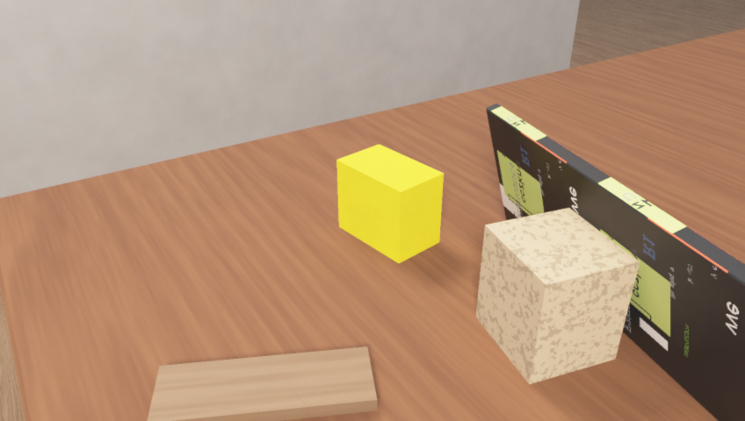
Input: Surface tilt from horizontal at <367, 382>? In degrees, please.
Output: 0°
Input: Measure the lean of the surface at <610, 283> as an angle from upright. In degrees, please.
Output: 0°
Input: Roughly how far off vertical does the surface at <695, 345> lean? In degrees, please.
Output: 16°
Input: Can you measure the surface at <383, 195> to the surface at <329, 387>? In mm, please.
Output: 102 mm
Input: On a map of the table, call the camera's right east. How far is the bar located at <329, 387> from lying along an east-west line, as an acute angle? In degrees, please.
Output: 8°
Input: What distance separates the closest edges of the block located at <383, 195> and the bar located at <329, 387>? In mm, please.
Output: 68 mm
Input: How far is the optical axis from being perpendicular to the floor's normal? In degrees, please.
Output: 30°
